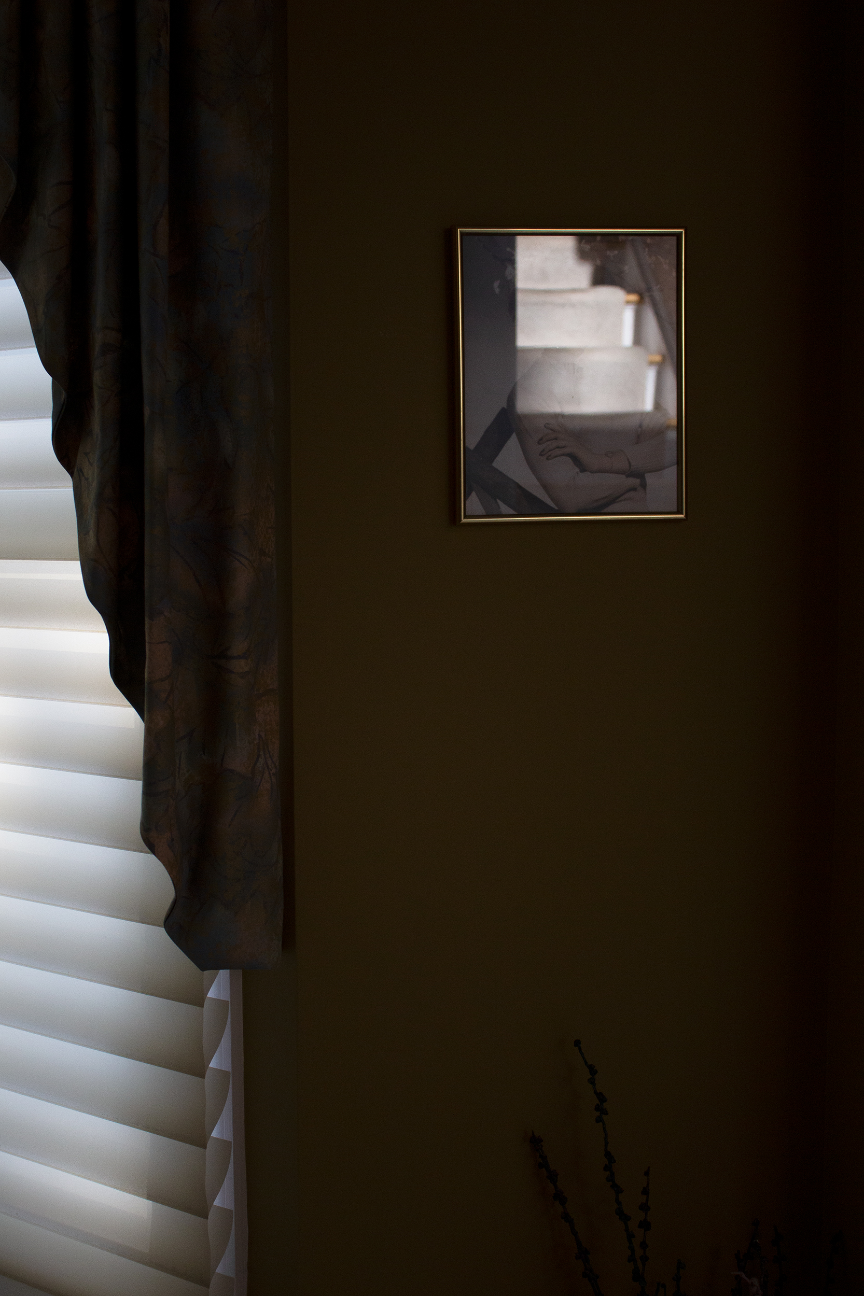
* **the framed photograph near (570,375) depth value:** 4ft
